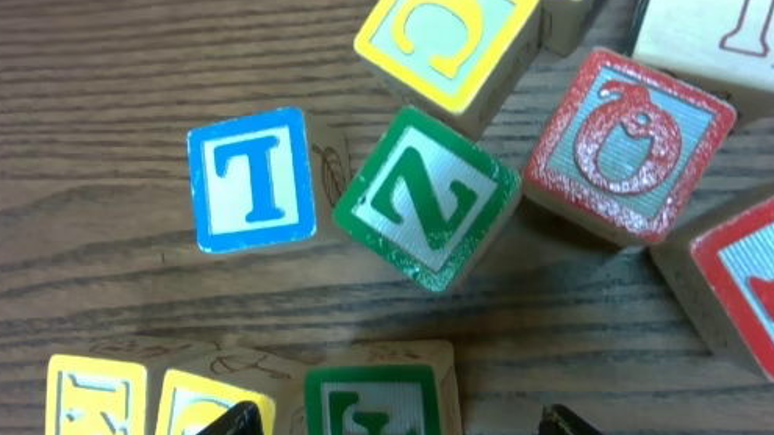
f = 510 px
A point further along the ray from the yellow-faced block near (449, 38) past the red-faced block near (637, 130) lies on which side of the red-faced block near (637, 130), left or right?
right
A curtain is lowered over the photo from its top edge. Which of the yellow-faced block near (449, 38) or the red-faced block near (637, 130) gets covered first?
the yellow-faced block
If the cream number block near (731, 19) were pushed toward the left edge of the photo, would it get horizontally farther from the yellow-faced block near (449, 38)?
no
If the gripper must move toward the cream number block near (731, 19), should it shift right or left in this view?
right
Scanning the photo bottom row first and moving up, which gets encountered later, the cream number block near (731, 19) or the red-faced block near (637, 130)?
the cream number block
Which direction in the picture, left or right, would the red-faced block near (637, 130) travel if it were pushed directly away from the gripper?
right
